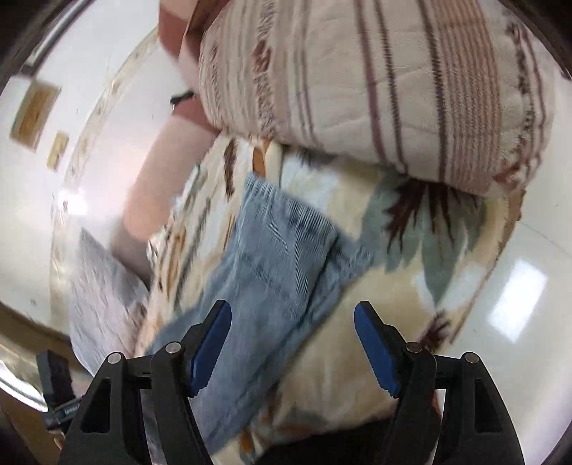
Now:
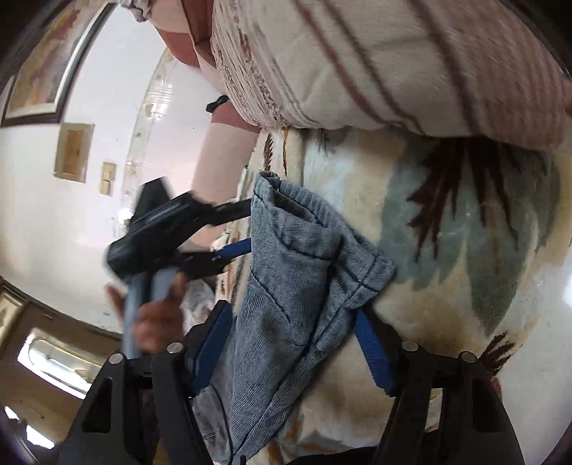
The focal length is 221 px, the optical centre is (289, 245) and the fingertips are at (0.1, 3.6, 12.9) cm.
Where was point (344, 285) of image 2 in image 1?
[338, 266]
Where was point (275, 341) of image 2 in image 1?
[269, 318]
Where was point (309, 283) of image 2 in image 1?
[311, 263]
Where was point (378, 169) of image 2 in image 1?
[360, 188]
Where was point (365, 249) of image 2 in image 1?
[354, 242]
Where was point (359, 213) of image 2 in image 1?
[344, 217]
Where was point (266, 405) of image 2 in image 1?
[245, 388]
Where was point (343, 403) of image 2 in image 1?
[324, 373]
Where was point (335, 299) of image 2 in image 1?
[330, 277]
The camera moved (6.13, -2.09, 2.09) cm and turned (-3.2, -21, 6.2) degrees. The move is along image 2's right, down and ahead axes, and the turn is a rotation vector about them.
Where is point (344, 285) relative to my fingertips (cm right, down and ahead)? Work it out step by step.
Same point in image 1: (338, 266)
Lens distortion: small
Without the rotation = (338, 266) rotated by (3.2, 21, -6.2) degrees = (437, 245)
Shift in x = 437 - 344 = 93 px
Pixels from centre = 437 - 289 = 148 px
Depth = (focal length * move right - pixels from centre * move ahead) / shift = (221 * 6.13 - 148 * 2.09) / 93 = (1354.73 - 309.32) / 93 = 1045.41 / 93 = 11.2 cm
Right of the camera = (x - centre x) * depth / focal length = (344 - 289) * 11.2 / 221 = 2.8 cm
Down from the camera = (y - centre y) * depth / focal length = (285 - 245) * 11.2 / 221 = 2.0 cm
From the fingertips = (right, down, depth) - fingertips = (2.8, 2.0, 11.2) - (0.1, 3.6, 12.9) = (2.7, -1.6, -1.7) cm
Between the fingers? no
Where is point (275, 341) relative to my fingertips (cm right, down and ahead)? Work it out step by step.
Same point in image 1: (269, 318)
Lens distortion: small
Without the rotation = (269, 318) rotated by (3.2, 21, -6.2) degrees = (359, 304)
Shift in x = 359 - 275 = 84 px
Pixels from centre = 359 - 289 = 70 px
Depth = (focal length * move right - pixels from centre * move ahead) / shift = (221 * 6.13 - 70 * 2.09) / 84 = (1354.73 - 146.3) / 84 = 1208.43 / 84 = 14.4 cm
Right of the camera: about -1.0 cm
Down from the camera: about 6.7 cm
From the fingertips = (right, down, depth) - fingertips = (-1.0, 6.7, 14.4) - (0.1, 3.6, 12.9) = (-1.1, 3.1, 1.5) cm
Between the fingers? no
